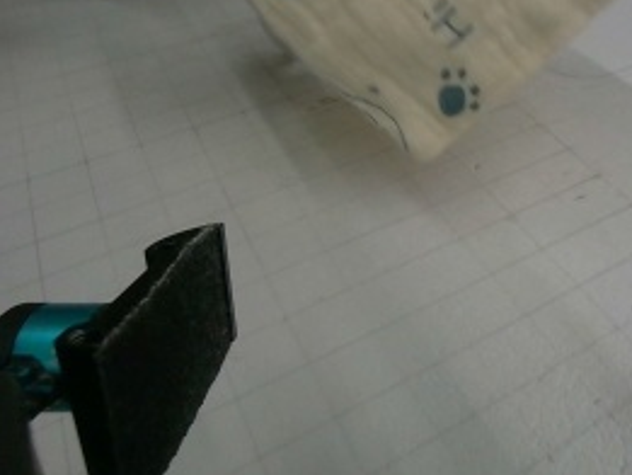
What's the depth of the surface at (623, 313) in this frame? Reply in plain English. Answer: 16.5 centimetres from the camera.
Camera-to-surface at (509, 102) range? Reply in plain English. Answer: The surface at (509, 102) sits about 24.6 centimetres away.
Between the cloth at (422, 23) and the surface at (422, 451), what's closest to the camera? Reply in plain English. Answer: The surface at (422, 451) is the nearer one.
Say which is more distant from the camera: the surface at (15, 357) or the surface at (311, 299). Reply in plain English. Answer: The surface at (311, 299), it's more distant.
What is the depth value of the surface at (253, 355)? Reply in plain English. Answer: 17.3 centimetres.
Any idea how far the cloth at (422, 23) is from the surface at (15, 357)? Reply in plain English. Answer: The distance is about 16.7 centimetres.
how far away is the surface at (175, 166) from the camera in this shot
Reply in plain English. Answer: Depth: 23.9 centimetres.
